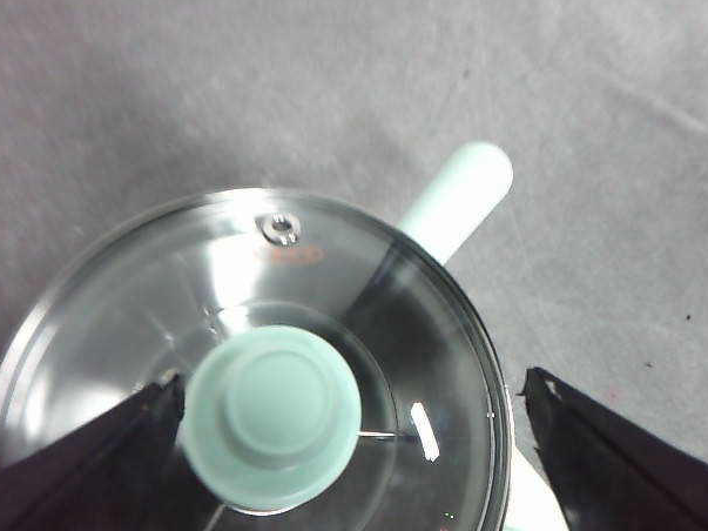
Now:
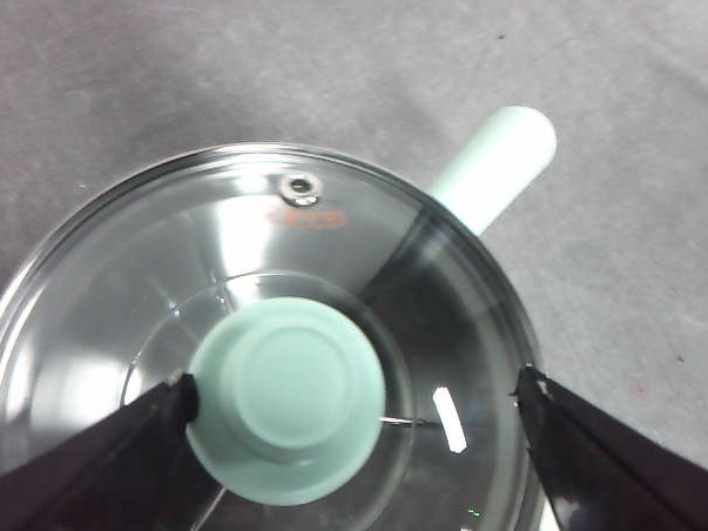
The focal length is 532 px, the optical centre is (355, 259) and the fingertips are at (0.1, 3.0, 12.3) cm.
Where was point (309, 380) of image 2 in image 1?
[295, 397]
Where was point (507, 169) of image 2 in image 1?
[470, 200]
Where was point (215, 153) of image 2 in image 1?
[204, 200]
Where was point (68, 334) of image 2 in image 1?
[78, 368]
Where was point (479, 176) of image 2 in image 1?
[445, 207]
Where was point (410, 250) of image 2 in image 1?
[384, 279]
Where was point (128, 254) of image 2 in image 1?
[128, 294]
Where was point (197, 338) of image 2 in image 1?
[192, 367]
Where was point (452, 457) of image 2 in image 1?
[430, 467]
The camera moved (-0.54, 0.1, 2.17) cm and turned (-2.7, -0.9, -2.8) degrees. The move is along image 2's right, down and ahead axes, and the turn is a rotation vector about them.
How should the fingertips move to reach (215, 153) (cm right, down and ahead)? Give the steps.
Same point in image 1: (204, 200)
Lens distortion: small
Without the rotation = (204, 200) rotated by (2.7, 0.9, 2.8) degrees = (216, 168)
Parallax in y = 168 - 153 = 15 px
Pixels from centre = 168 - 259 = -91 px
Depth = (focal length · move down - pixels from centre · move ahead) / parallax = (532 · 0.1 - (-91) · 2.17) / 15 = (53.2 - (-197.47)) / 15 = 250.67 / 15 = 16.7 cm
Right of the camera = (x - centre x) · depth / focal length = (215 - 355) · 16.7 / 532 = -4.4 cm
Down from the camera = (y - centre y) · depth / focal length = (153 - 259) · 16.7 / 532 = -3.3 cm
From the fingertips = (right, down, depth) - fingertips = (-4.4, -3.3, 16.7) - (0.1, 3.0, 12.3) = (-4.5, -6.3, 4.4) cm
If I closed now, would that point be between the fingertips? no
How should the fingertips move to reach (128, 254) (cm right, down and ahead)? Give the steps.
Same point in image 1: (128, 294)
Lens distortion: small
Without the rotation = (128, 294) rotated by (2.7, 0.9, 2.8) degrees = (137, 258)
Parallax in x = 137 - 128 = 9 px, too small to triangulate
Depth ≈ 16.1 cm
Right of the camera = (x - centre x) · depth / focal length = (128 - 355) · 16.1 / 532 = -6.9 cm
Down from the camera = (y - centre y) · depth / focal length = (254 - 259) · 16.1 / 532 = -0.2 cm
From the fingertips = (right, down, depth) - fingertips = (-6.9, -0.2, 16.1) - (0.1, 3.0, 12.3) = (-7.0, -3.2, 3.8) cm
If I closed now, would that point be between the fingertips? no
